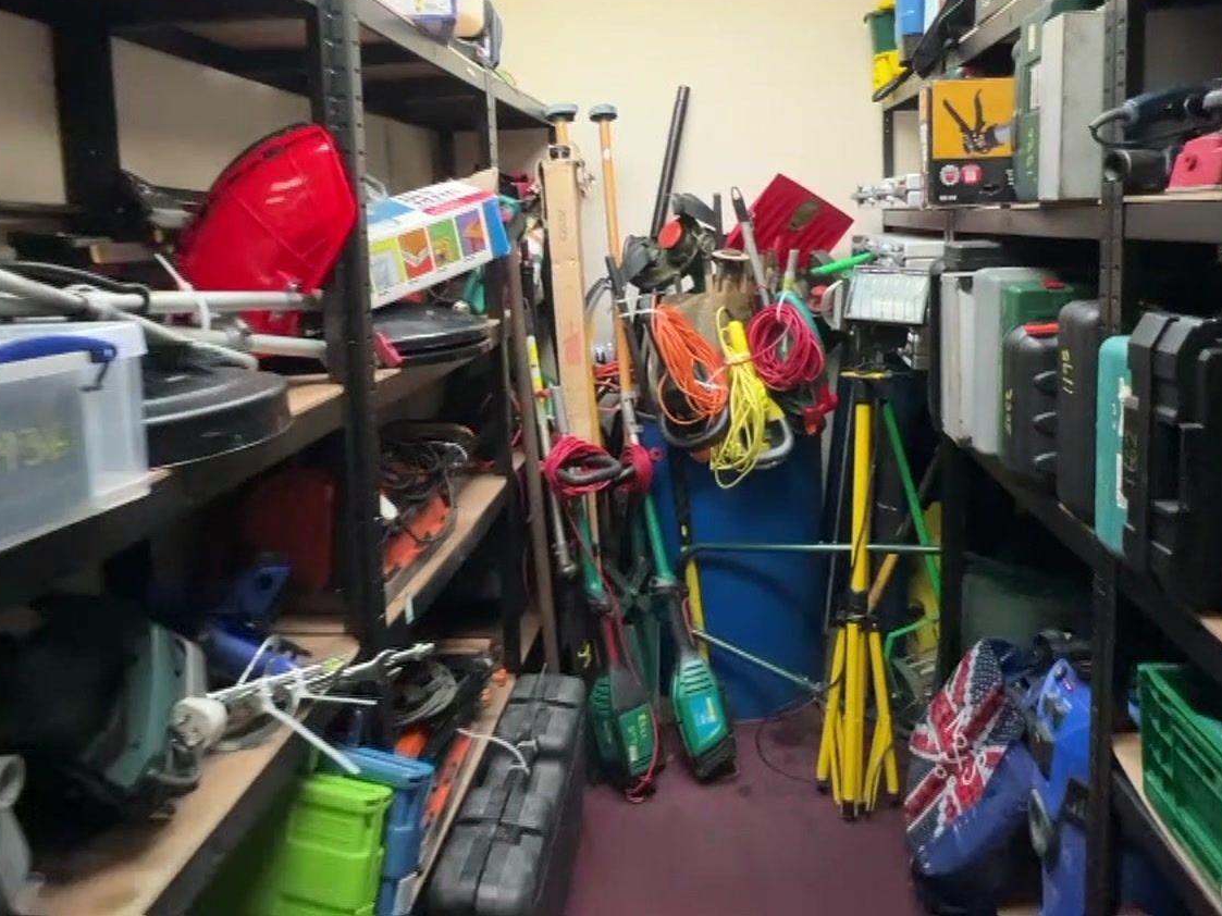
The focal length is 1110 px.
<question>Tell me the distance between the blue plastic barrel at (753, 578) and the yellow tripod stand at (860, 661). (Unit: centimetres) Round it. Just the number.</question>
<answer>47</answer>
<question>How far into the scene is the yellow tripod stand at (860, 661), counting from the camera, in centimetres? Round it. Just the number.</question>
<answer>299</answer>
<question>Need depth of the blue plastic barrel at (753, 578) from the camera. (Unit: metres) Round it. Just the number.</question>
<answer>3.37</answer>
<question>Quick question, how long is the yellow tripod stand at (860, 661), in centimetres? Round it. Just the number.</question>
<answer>112</answer>
